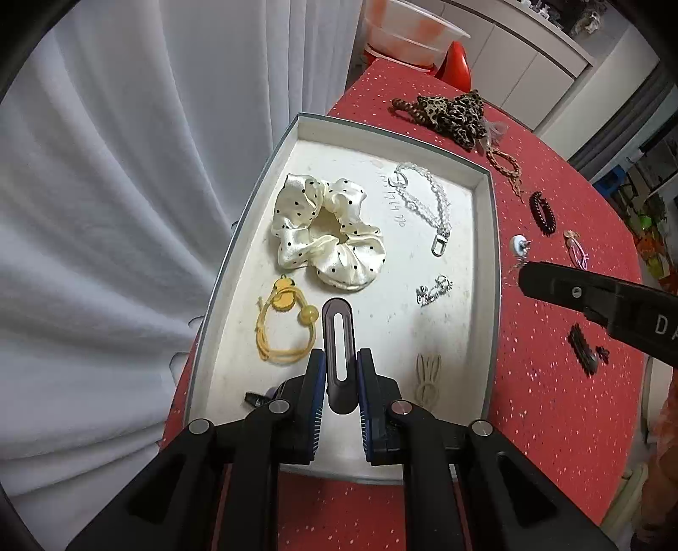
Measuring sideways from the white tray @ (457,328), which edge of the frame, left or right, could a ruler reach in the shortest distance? right
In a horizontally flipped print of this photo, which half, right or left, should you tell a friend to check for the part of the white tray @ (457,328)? left
